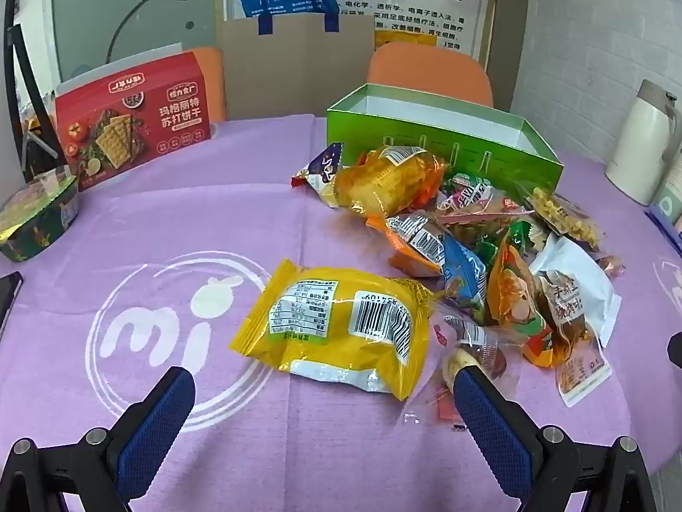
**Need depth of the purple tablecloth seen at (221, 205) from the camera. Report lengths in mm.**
I'd estimate 294 mm.

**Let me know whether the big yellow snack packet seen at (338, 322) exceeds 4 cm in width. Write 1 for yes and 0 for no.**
1

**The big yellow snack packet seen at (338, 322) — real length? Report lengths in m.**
0.097 m or so.

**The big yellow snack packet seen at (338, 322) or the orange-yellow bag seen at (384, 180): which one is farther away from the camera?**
The orange-yellow bag is further away.

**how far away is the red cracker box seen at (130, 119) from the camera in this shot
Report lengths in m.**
Maybe 0.335 m.

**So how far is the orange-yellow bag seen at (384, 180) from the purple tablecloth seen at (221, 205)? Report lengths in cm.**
Roughly 16.4 cm.

